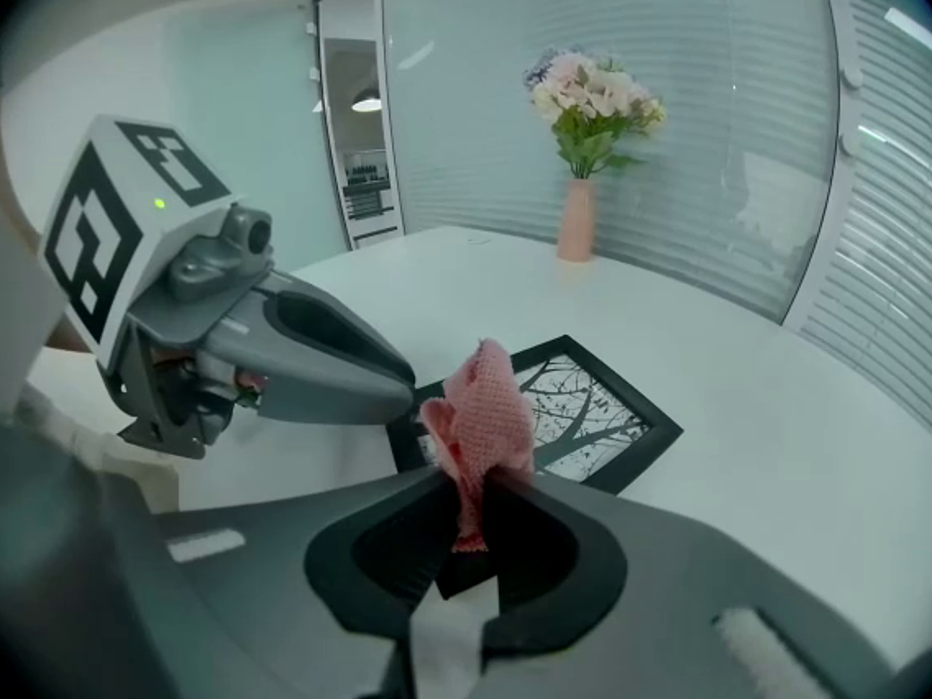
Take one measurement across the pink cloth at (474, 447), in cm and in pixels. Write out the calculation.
Physical span ≈ 4.3 cm
Edge pixels: (436, 457), (533, 432)
Span in pixels = √((533 - 436)² + (457 - 432)²) = 100 px
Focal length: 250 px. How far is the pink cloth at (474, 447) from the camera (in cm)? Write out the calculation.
Depth = focal length × physical span / span in pixels = 250 × 4.3 / 100 = 10.8 cm
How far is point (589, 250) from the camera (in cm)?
35.9
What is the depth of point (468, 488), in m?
0.095
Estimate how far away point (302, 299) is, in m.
0.128
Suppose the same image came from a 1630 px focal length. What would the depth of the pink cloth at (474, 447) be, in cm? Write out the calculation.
Depth = focal length × physical span / span in pixels = 1630 × 4.3 / 100 = 70.1 cm
